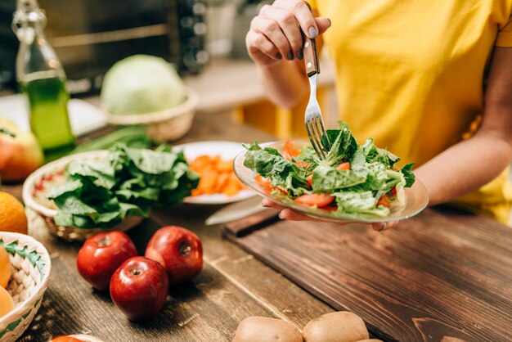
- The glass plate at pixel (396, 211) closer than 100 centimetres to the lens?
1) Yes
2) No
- 1)
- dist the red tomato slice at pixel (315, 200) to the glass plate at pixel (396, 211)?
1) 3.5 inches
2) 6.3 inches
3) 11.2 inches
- 1)
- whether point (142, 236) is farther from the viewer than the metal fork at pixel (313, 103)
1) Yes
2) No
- 1)
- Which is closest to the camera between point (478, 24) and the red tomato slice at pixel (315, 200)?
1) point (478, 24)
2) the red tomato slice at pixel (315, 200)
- 2)
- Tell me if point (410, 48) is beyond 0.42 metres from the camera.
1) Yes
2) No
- 1)
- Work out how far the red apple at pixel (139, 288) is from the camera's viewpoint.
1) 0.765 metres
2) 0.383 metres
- 1)
